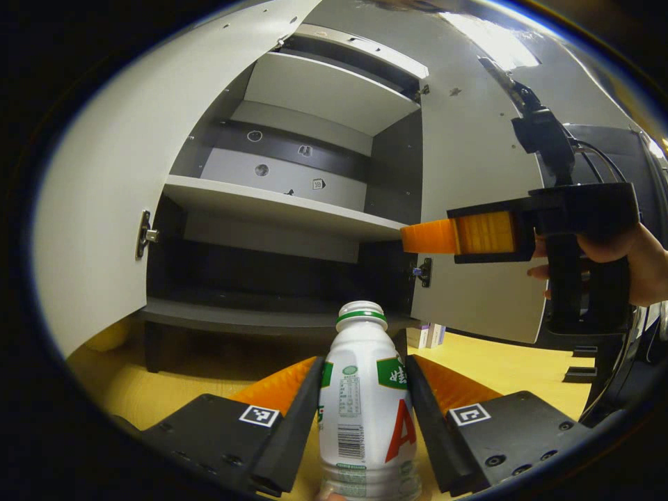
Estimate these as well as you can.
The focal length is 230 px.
The white plastic bottle at [364, 410] further away than the cabinet at [282, 209]? (Y/N) N.
Any idea how far the white plastic bottle at [364, 410] is from the cabinet at [282, 209]? Tell me briefly. Somewhere around 31.2 centimetres.
how far away is the wooden tabletop at [504, 362] from the camera in this shot
Tell me briefly. Somewhere near 32.7 centimetres.
How far does the camera sit from the point at [309, 300]? Tell me briefly. About 51.0 centimetres from the camera.
